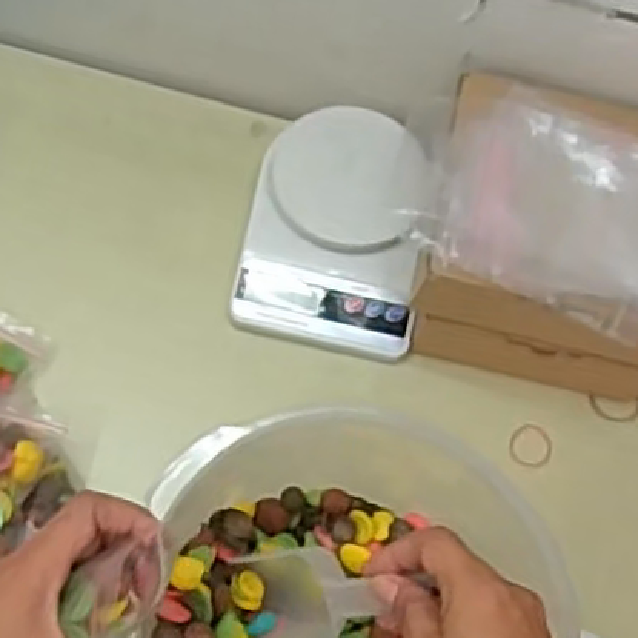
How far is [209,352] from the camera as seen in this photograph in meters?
0.724

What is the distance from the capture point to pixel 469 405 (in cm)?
73.3

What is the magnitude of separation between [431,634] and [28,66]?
1.754 ft

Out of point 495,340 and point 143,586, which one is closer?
point 143,586

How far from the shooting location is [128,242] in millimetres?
743

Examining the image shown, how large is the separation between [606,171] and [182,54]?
0.299 metres

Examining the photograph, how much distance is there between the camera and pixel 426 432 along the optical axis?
0.514 meters

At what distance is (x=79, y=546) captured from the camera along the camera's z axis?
0.416 meters

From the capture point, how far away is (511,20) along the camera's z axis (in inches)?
26.31

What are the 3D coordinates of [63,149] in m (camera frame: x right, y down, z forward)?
(-0.192, -0.127, 0.747)

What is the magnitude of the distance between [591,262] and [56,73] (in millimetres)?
416

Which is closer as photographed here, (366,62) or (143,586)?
(143,586)

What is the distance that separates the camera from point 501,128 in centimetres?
66.6

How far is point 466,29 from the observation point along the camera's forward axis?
686 mm

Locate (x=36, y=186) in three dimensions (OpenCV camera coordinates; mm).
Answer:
(-211, -99, 738)

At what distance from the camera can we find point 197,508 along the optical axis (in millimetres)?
588

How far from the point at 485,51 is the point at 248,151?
18.5 centimetres

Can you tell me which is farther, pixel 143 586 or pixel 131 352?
pixel 131 352

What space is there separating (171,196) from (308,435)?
0.798ft

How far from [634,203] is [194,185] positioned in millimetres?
304

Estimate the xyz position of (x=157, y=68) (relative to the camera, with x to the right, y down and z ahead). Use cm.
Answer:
(-12.0, -18.5, 74.8)
